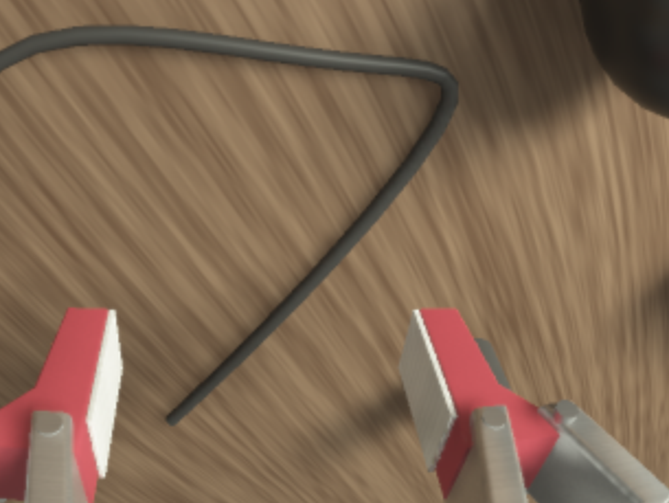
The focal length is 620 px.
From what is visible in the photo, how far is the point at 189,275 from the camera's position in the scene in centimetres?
19.2

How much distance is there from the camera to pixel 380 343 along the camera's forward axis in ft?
0.743

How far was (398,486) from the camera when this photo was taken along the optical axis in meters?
0.297

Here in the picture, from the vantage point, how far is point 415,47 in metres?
0.158

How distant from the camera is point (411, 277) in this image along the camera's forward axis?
0.208m

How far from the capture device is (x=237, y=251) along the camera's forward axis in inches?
7.44

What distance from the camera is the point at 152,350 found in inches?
8.26

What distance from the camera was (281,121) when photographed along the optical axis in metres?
0.165

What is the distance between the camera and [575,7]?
6.22 inches
